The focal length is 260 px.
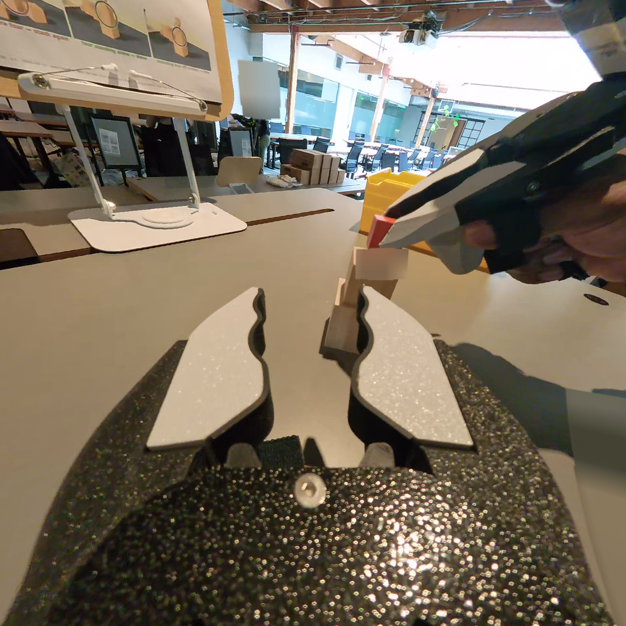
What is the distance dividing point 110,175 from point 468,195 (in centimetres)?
417.0

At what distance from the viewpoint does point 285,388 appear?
0.696ft

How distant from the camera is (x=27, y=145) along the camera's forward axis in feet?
12.50

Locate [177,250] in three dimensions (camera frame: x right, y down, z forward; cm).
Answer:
(-18.9, -8.7, 36.6)

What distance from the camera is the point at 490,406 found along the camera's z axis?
0.234 ft

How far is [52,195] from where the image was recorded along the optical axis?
1.55 m

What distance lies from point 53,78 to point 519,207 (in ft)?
1.57

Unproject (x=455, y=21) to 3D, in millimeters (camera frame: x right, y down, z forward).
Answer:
(2456, -5017, 4523)

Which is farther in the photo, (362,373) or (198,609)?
(362,373)

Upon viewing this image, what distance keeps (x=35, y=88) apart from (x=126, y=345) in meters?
0.32

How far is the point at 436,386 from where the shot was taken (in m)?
0.08

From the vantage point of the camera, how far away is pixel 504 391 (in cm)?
24.6

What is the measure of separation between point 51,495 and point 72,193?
84.89 inches

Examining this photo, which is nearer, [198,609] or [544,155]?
[198,609]

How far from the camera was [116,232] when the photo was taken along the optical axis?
14.63 inches

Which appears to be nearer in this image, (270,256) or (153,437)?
(153,437)

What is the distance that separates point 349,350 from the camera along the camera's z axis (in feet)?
0.84
